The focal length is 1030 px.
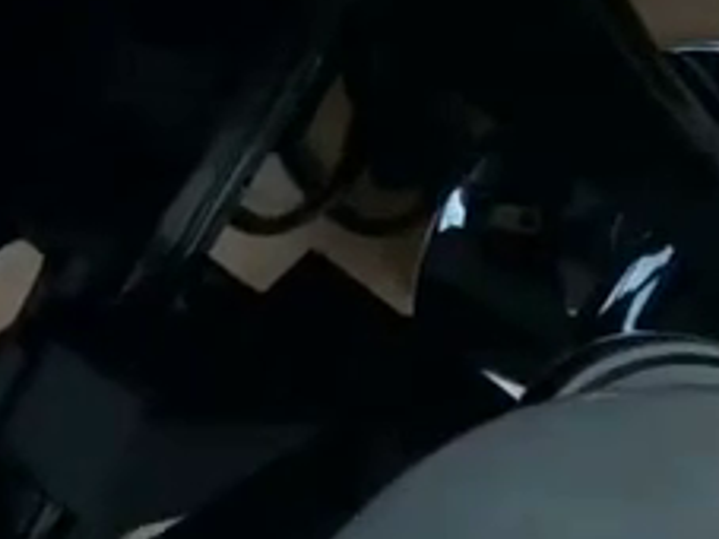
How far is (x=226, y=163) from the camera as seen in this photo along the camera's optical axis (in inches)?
4.74

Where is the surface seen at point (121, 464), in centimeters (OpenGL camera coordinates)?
(-2.8, -2.4, -13.2)

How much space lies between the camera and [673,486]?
5.8 cm

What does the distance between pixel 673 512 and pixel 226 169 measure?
0.076m

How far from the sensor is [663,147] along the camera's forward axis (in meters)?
0.116

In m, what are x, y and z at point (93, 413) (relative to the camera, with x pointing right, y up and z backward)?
(-0.031, -0.017, -0.130)

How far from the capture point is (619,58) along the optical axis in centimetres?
11.0

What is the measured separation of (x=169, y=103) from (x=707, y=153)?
2.43 inches

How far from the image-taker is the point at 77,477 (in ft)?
0.437

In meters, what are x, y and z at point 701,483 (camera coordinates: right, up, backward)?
(0.020, -0.013, -0.058)

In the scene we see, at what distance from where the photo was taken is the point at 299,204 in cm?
19.6

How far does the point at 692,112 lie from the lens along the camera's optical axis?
11.8 cm

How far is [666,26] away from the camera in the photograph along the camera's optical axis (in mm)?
171

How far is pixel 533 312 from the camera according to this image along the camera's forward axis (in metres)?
0.160
